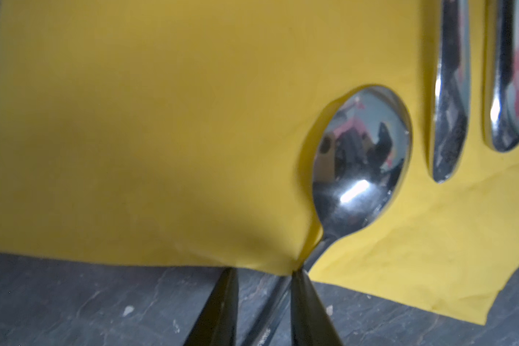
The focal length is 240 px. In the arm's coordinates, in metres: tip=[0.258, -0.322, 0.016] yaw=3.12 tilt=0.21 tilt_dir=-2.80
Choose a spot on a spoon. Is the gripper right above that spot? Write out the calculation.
Spoon: pixel (510, 60)
Where the gripper would land: (257, 273)
Gap right in the image ≈ 0.082 m
Gap up in the image ≈ 0.077 m
Image right, in the arm's axes = (cos(yaw), sin(yaw)) = (cos(3.12), sin(3.12)) = (-1.000, 0.022)
Image up, in the arm's axes = (-sin(yaw), cos(yaw)) = (-0.022, -1.000)
Move = gap right · image right + gap up · image up = 0.082 · (-1.000, 0.022) + 0.077 · (-0.022, -1.000) = (-0.084, -0.075) m
Goal = tip + move = (0.258, -0.322) + (-0.084, -0.075) = (0.174, -0.397) m
Distance to move = √((-0.084)² + (-0.075)²) = 0.113 m
Lined up (within 0.02 m)? 0.113 ≥ 0.02, so no
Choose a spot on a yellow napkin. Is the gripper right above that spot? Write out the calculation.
Yellow napkin: pixel (177, 51)
Where the gripper would land: (257, 273)
Gap right in the image ≈ -0.021 m
Gap up in the image ≈ 0.081 m
Image right, in the arm's axes = (cos(yaw), sin(yaw)) = (cos(3.12), sin(3.12)) = (-1.000, 0.022)
Image up, in the arm's axes = (-sin(yaw), cos(yaw)) = (-0.022, -1.000)
Move = gap right · image right + gap up · image up = -0.021 · (-1.000, 0.022) + 0.081 · (-0.022, -1.000) = (0.019, -0.081) m
Goal = tip + move = (0.258, -0.322) + (0.019, -0.081) = (0.277, -0.403) m
Distance to move = √(0.019² + (-0.081)²) = 0.083 m
Lined up (within 0.02 m)? 0.083 ≥ 0.02, so no
